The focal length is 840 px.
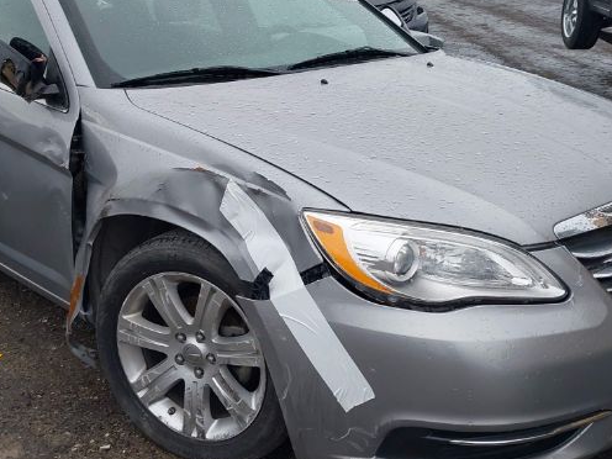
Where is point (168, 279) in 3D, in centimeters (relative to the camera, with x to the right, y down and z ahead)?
(-42, 15, 251)

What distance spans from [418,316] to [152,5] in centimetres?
174

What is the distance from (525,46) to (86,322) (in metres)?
9.19

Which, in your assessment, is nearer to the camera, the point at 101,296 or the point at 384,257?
the point at 384,257

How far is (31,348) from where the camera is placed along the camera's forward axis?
11.5 ft

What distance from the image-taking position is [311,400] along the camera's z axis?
2214 millimetres

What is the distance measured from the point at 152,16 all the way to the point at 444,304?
5.55 ft

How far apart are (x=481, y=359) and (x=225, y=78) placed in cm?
145

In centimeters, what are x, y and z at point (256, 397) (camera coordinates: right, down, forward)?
(-14, 48, 242)

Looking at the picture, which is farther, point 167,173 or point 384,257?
point 167,173

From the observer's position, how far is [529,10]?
51.0 feet

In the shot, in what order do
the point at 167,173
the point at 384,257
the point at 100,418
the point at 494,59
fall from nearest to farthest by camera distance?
the point at 384,257 < the point at 167,173 < the point at 100,418 < the point at 494,59

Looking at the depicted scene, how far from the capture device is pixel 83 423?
9.68ft

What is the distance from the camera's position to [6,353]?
137 inches

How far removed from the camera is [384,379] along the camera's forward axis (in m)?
2.10

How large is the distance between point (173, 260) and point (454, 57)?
1.88 metres

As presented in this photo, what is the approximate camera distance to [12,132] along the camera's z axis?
305 cm

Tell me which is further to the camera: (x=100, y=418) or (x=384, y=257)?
(x=100, y=418)

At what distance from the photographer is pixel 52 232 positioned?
2990 mm

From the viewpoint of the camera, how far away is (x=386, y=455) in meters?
2.20

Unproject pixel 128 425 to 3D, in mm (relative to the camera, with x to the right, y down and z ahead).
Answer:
(-621, 684, 2927)

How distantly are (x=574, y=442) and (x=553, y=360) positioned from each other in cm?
29

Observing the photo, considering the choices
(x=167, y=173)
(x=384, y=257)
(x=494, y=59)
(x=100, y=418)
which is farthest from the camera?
(x=494, y=59)
